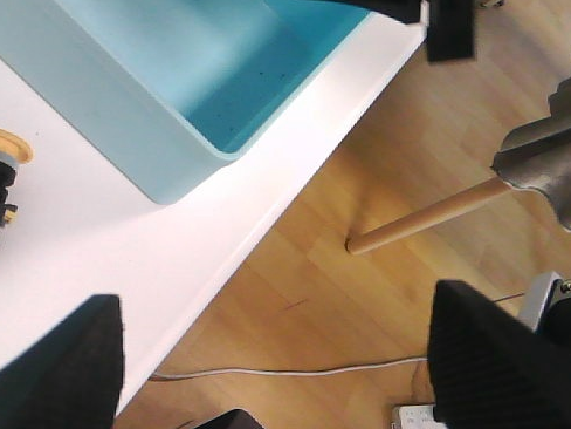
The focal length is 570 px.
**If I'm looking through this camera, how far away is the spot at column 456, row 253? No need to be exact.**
Roughly 173 centimeters.

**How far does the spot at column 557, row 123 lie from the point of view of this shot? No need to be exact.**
Roughly 85 centimeters from the viewpoint.

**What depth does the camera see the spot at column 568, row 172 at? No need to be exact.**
Close to 86 centimeters.

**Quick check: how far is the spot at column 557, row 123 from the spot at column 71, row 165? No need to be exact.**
Around 74 centimeters.

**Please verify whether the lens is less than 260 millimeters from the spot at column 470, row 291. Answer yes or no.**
yes

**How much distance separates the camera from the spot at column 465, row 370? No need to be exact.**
The spot at column 465, row 370 sits about 10 centimeters away.

